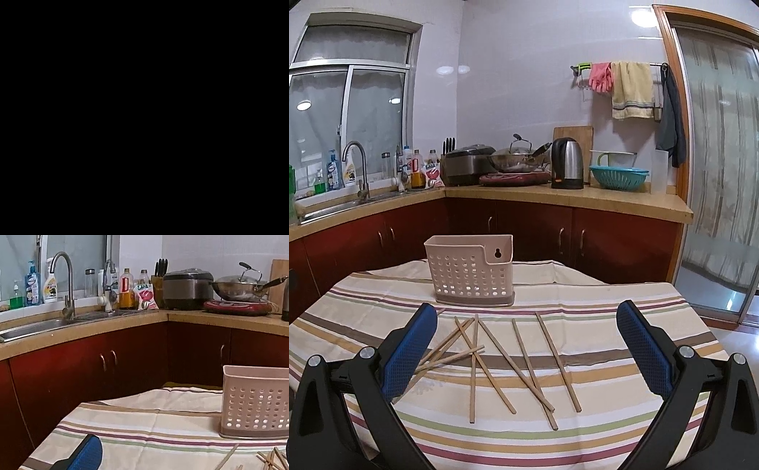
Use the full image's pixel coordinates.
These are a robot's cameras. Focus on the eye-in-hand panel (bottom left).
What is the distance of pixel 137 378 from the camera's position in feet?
3.459

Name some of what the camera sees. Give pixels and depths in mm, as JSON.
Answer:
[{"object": "striped tablecloth", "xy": [122, 466], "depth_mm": 379}, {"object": "counter", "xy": [267, 321], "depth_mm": 819}, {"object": "pink perforated utensil basket", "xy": [262, 408], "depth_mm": 387}]

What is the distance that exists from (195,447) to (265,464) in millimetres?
145

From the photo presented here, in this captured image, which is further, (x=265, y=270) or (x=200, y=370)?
(x=265, y=270)

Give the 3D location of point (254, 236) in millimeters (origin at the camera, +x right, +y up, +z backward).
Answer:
(672, 799, -1209)

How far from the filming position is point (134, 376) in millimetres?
1045

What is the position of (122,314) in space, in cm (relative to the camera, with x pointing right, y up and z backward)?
(-11.5, 19.1, -112.1)

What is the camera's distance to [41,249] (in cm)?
122.9

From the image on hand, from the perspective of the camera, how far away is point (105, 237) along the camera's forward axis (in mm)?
1603

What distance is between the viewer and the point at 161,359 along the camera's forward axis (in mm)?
1166

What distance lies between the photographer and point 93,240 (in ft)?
5.104

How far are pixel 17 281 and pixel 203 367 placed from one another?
3.813 feet

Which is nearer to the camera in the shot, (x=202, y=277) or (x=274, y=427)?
(x=274, y=427)

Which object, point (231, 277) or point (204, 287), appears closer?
point (231, 277)

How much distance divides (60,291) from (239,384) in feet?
4.158

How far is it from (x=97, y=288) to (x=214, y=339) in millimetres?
922

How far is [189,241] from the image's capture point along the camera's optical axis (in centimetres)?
158.6

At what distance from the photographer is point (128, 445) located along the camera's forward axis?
44.2 cm
